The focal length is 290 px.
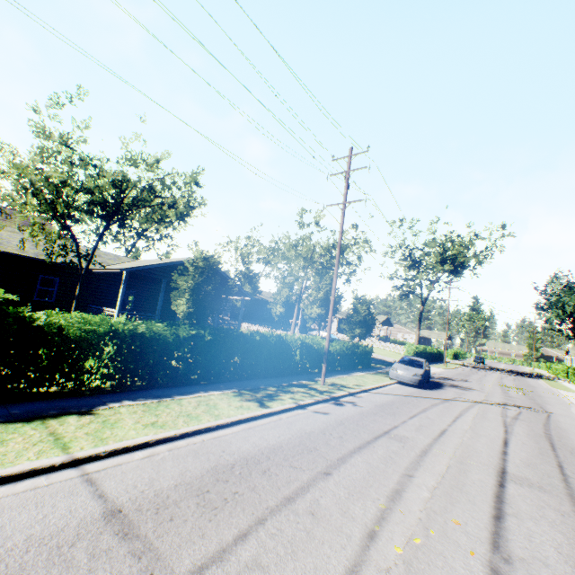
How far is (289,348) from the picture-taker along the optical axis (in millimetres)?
14602

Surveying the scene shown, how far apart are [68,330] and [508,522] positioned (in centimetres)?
1003

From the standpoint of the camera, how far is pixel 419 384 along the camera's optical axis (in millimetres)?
16797

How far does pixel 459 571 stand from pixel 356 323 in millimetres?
23653

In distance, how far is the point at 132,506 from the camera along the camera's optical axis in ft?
12.6

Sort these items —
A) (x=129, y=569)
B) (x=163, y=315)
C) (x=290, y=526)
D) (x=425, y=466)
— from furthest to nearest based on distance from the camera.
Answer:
(x=163, y=315)
(x=425, y=466)
(x=290, y=526)
(x=129, y=569)

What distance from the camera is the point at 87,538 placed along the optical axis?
3.21 metres

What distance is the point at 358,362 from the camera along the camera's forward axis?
21938 millimetres

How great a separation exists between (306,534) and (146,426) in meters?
4.04

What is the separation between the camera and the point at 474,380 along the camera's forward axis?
84.8 ft

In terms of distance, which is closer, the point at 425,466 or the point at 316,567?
the point at 316,567

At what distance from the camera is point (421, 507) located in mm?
4723

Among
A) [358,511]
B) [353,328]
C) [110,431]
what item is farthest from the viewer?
[353,328]

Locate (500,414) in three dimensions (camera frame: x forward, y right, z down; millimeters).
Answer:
(12875, 9556, 5693)

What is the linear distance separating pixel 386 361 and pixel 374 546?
29.8 meters

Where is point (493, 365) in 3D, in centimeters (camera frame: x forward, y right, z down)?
(6450, 4626, 1744)

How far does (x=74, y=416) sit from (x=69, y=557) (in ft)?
12.8

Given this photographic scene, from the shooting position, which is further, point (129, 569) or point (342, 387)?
point (342, 387)

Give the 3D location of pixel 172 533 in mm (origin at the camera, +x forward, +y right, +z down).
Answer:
(3459, -1378, 2956)

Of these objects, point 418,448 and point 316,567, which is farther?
point 418,448

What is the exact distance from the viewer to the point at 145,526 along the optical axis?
352 cm

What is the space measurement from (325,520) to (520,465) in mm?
6214

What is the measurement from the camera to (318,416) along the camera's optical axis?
8.90 metres
